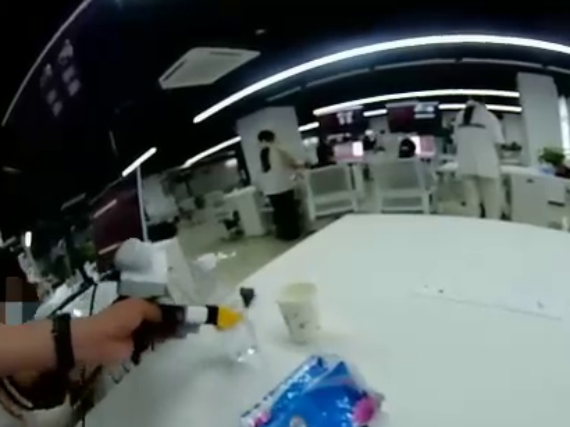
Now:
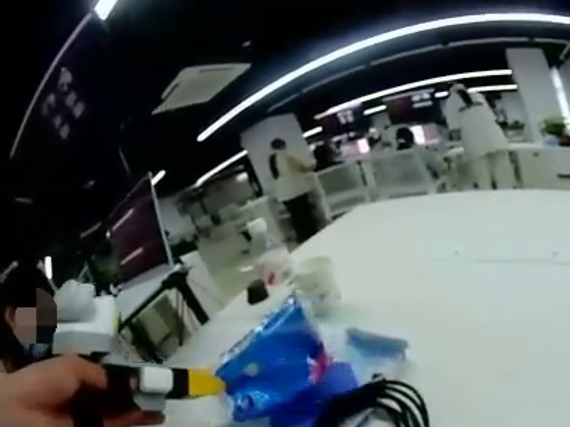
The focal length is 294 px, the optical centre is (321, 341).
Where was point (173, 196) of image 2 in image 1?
[159, 174]
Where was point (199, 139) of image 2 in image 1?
[195, 121]
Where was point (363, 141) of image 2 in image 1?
[358, 143]
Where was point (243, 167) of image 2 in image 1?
[234, 153]
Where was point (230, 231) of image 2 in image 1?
[211, 217]
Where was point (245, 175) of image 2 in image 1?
[235, 162]
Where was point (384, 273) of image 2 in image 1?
[367, 302]
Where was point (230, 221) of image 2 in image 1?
[213, 207]
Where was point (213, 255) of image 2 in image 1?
[192, 240]
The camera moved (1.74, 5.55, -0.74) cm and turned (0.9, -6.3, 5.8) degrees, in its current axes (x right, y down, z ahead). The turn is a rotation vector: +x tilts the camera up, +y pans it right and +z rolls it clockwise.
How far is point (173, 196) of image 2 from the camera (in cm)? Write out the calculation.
Match in image 1: (159, 174)
Lens distortion: too large to triangulate
Depth by eye ≈ 453.5 cm
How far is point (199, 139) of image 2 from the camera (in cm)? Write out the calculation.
Match in image 1: (195, 121)
Lens distortion: too large to triangulate
Depth by eye ≈ 410.3 cm
